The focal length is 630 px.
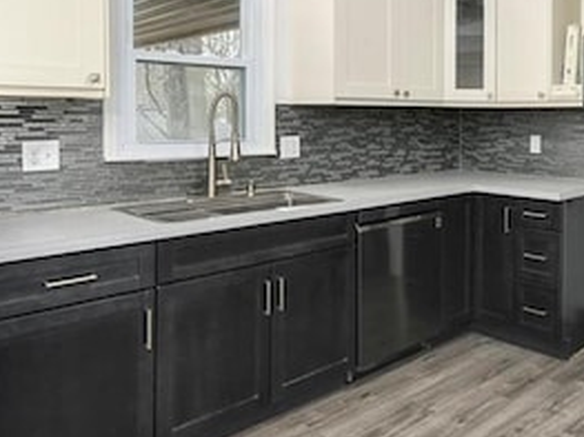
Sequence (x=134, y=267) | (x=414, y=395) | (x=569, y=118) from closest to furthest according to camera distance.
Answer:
(x=134, y=267)
(x=414, y=395)
(x=569, y=118)

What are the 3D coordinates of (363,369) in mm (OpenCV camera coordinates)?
(355, 694, 3051)

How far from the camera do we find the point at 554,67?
3.28 meters

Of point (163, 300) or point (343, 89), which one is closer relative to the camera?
point (163, 300)

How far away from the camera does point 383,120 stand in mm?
3893

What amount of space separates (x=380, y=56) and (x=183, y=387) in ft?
6.11

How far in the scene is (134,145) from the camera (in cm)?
300

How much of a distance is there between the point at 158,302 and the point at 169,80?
116 centimetres

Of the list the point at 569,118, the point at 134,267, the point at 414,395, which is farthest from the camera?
the point at 569,118

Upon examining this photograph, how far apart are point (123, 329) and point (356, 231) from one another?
1.04 m

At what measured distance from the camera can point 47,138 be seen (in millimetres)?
2770

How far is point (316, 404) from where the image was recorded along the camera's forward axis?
2935 millimetres

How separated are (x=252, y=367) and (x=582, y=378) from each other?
5.16 ft

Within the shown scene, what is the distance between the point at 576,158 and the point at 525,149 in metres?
0.39

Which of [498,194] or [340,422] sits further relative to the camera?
[498,194]

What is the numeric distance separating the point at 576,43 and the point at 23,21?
8.48 ft

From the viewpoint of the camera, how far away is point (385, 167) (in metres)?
3.94

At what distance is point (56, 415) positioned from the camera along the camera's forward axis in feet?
7.59

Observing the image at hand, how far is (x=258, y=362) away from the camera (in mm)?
2705

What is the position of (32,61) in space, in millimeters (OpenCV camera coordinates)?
(-853, -557, 2396)

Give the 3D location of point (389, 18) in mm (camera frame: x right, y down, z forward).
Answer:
(530, -1095, 3328)

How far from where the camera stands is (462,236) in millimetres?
3418
